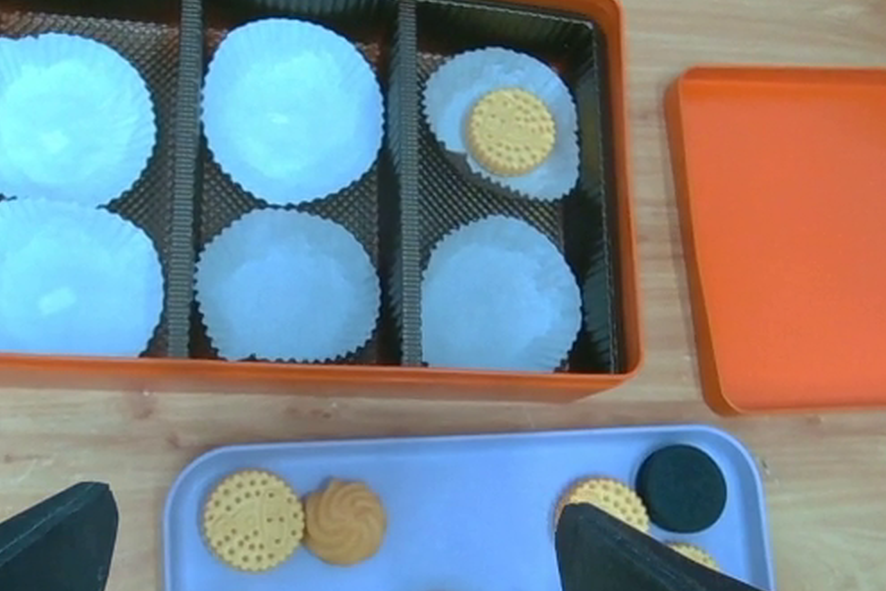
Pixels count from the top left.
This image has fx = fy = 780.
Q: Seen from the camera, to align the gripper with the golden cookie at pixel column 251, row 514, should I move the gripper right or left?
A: Left.
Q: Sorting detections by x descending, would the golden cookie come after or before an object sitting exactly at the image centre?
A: After.
